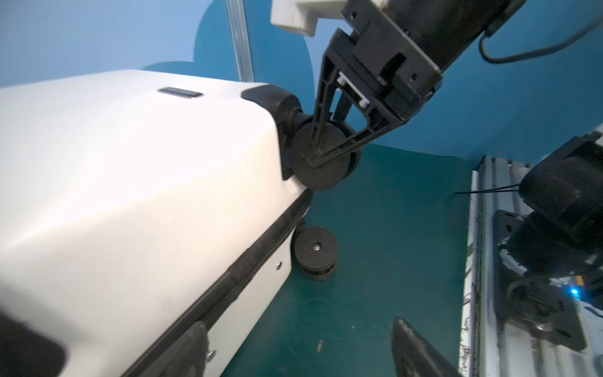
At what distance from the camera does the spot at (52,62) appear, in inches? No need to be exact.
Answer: It's 15in away.
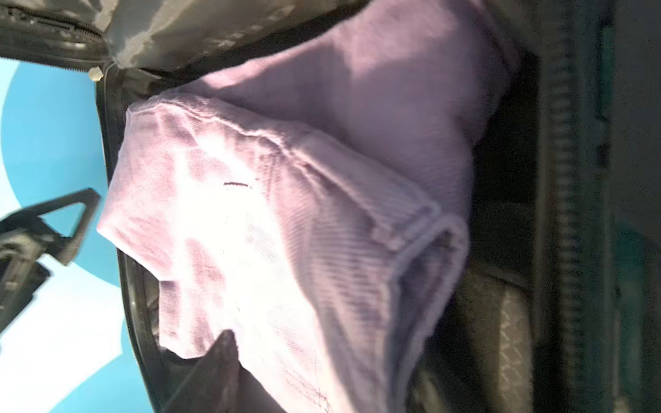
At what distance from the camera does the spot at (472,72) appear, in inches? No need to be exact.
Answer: It's 3in away.
